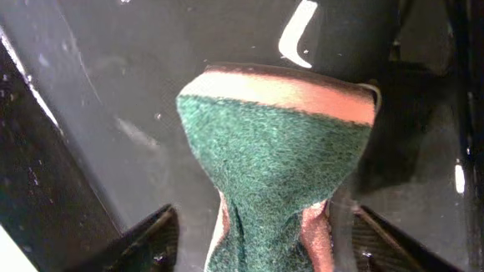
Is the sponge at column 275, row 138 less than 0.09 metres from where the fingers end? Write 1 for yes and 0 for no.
1
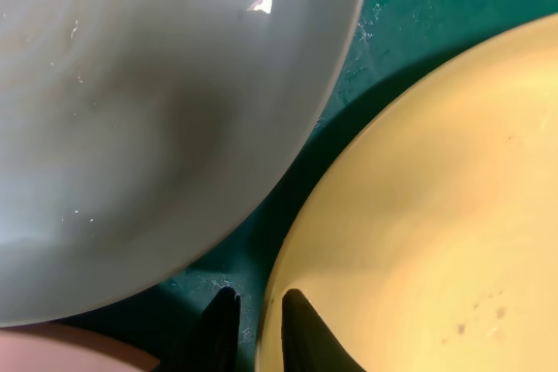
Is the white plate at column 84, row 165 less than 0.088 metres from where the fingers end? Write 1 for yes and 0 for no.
1
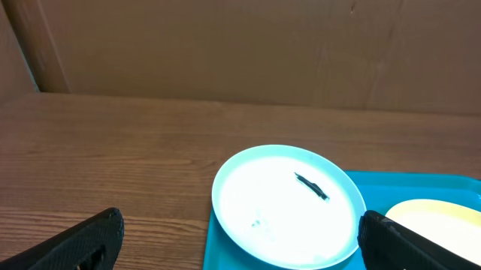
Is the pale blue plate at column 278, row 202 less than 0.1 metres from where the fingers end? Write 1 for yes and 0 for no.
0
